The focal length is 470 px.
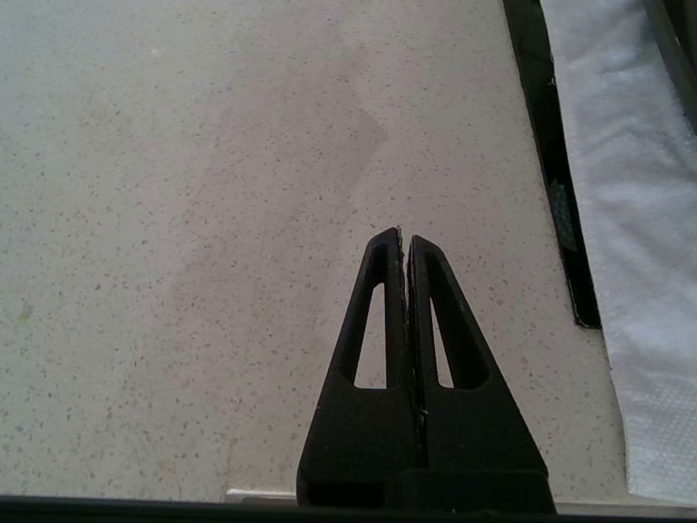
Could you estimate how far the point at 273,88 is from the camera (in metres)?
0.46

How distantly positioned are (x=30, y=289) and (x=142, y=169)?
0.426 feet

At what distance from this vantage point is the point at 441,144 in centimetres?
41.0

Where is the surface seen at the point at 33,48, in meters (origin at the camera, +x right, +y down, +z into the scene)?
(-0.343, -0.232, 0.513)

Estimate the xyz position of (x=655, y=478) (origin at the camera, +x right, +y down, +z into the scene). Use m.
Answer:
(0.176, 0.124, 0.263)

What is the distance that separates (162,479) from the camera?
27.6 cm

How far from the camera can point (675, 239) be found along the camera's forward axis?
1.092ft

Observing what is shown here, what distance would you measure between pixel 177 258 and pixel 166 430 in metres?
0.13

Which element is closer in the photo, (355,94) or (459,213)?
(459,213)

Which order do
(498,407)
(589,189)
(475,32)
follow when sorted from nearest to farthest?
1. (498,407)
2. (589,189)
3. (475,32)

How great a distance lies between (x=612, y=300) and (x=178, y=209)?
0.33 meters

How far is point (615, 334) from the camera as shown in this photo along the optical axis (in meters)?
0.30

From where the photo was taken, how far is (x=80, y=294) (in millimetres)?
345

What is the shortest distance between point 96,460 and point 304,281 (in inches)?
6.74

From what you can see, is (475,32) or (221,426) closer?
(221,426)

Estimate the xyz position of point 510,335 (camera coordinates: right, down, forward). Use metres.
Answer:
(0.108, 0.050, 0.312)

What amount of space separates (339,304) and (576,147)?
0.791 ft

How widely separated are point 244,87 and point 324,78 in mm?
78

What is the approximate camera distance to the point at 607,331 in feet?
1.00

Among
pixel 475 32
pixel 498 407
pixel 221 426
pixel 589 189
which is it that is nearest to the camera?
pixel 498 407

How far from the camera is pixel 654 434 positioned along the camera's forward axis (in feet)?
0.90

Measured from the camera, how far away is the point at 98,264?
358 millimetres

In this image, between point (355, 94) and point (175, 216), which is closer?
point (175, 216)
